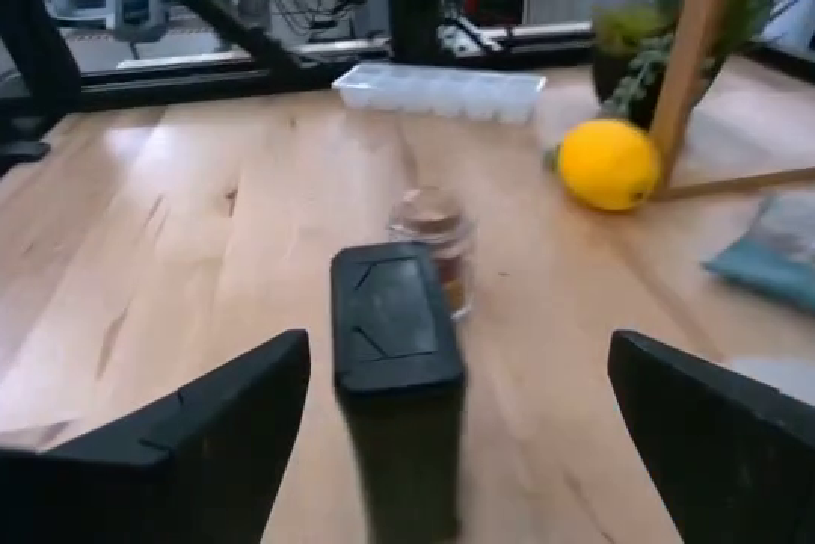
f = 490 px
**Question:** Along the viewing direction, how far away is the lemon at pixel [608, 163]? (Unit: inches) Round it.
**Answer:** About 11 in

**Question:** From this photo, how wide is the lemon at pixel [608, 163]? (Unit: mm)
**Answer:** About 61 mm

